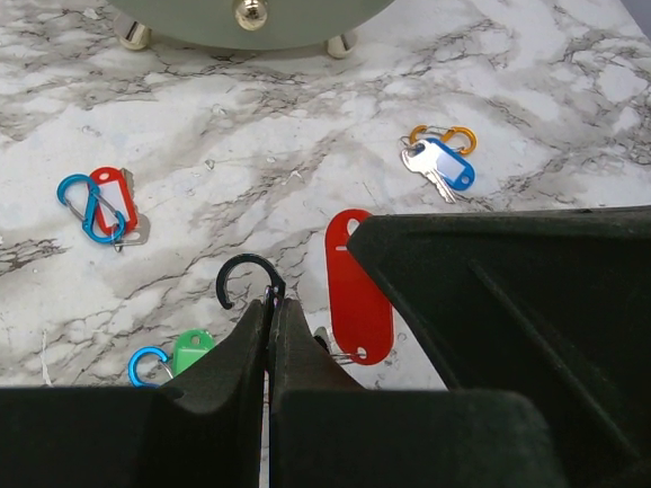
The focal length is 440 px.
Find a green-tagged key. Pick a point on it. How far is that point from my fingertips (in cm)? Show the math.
Where the fingertips would meet: pixel (273, 310), depth ≈ 14.9 cm
Green-tagged key: pixel (194, 344), depth ≈ 24.7 cm
Forward = object depth - fingertip depth = 24.7 - 14.9 = 9.8 cm
Right of the fingertips ≈ -4.9 cm
Down from the fingertips ≈ 3.1 cm
Total distance = √(forward² + right² + down²) = √(9.8² + (-4.9)² + 3.1²) = 11.4 cm
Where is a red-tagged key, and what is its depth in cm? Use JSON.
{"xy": [108, 178], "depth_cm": 27.2}
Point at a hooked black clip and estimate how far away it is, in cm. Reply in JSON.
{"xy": [231, 263], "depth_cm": 26.7}
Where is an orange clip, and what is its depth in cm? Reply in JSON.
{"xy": [446, 133], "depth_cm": 33.6}
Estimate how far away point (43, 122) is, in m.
0.281
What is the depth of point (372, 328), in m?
0.137
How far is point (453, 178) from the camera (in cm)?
32.1
